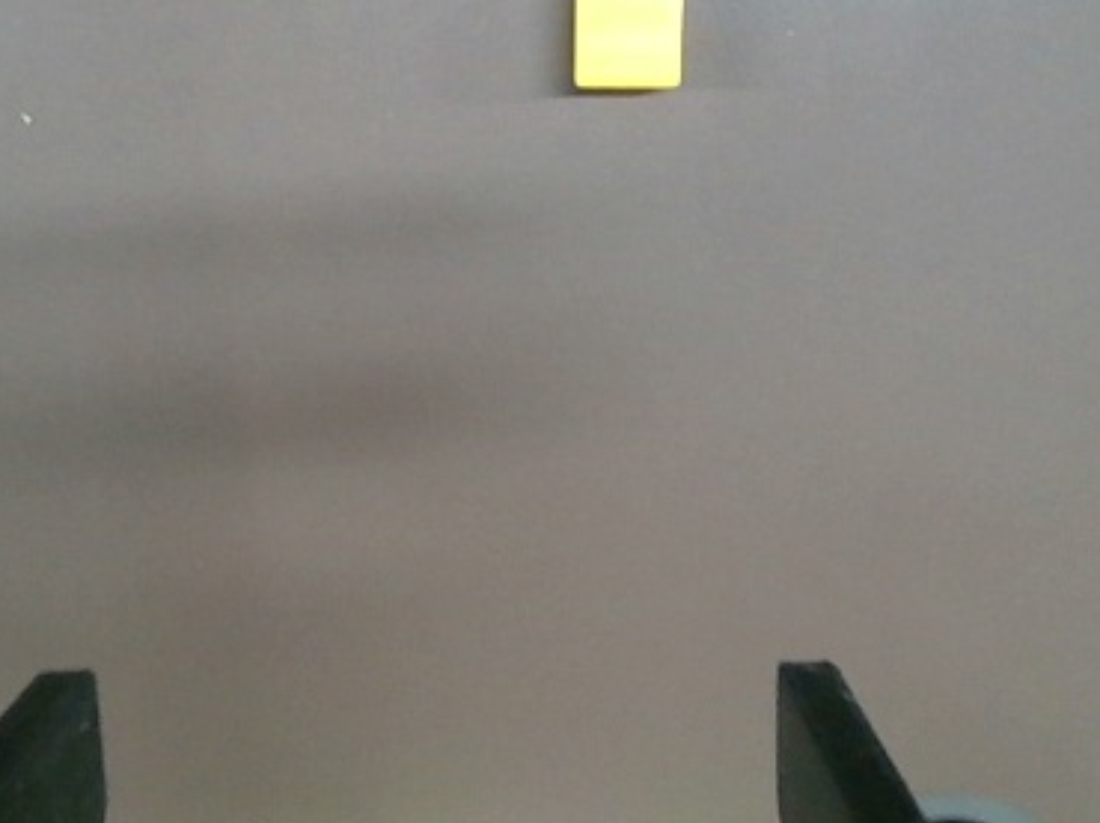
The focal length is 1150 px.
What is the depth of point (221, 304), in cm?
62.2
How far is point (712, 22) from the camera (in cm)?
58.1
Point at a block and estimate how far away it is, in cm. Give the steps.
Location: (631, 22)
Endpoints: (575, 35), (682, 35)
Size in pixels = 682 − 575 = 107 px
Real size ≈ 5.0 cm
Depth = focal length × real size ÷ size in pixels = 1150 × 5.0 ÷ 107 = 53.7 cm
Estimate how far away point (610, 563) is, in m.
0.642
